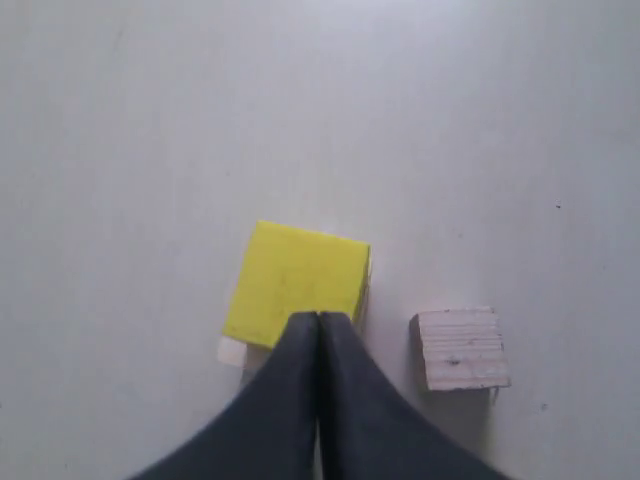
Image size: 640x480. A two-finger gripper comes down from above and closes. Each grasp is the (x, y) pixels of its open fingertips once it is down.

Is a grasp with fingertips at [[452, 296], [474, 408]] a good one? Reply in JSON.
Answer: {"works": true}

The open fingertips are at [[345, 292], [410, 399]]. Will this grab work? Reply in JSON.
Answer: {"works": false, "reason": "slips"}

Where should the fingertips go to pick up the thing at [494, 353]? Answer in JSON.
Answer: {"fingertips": [[397, 332], [511, 371]]}

